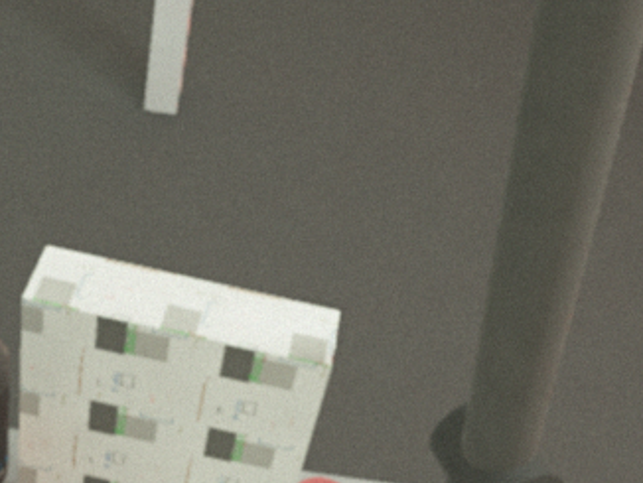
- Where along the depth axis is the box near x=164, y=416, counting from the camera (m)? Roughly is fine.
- 0.8 meters
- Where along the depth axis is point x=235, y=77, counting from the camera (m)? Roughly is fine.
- 2.9 meters
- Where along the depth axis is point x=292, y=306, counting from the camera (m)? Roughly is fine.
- 0.8 meters
